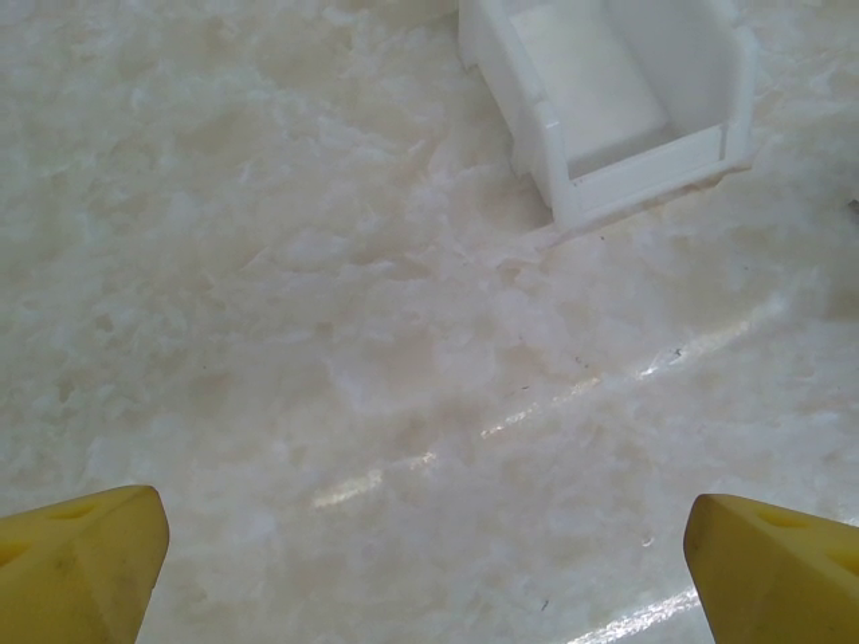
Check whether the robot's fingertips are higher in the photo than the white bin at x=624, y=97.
No.
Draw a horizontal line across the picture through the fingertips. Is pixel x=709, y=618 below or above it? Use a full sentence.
Pixel x=709, y=618 appears below the fingertips in the picture.
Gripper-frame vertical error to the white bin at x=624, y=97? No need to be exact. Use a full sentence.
In the gripper frame, the vertical correction needed to align with the white bin at x=624, y=97 is 6 cm up.
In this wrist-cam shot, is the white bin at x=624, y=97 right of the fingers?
Yes.
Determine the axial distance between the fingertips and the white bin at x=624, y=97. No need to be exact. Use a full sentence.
In the gripper's forward direction, the gap from the tips to the white bin at x=624, y=97 measures 31 cm.
